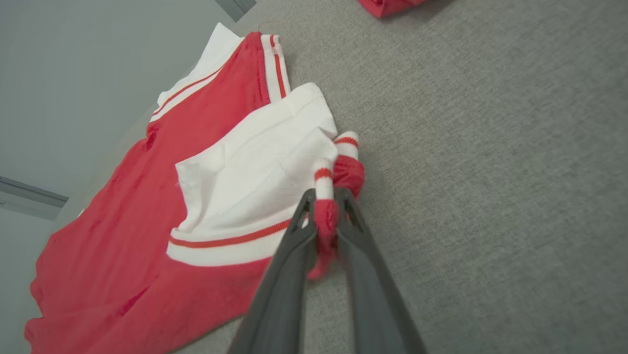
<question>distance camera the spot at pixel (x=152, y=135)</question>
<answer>28.7 centimeters</answer>
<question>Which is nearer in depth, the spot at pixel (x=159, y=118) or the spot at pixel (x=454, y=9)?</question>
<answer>The spot at pixel (x=454, y=9)</answer>
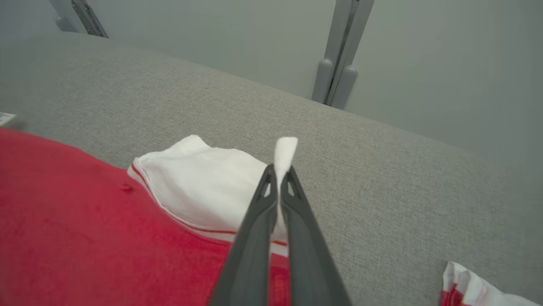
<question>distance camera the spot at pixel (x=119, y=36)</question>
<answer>86.7 centimeters</answer>
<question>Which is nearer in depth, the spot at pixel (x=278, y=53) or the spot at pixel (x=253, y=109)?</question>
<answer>The spot at pixel (x=253, y=109)</answer>
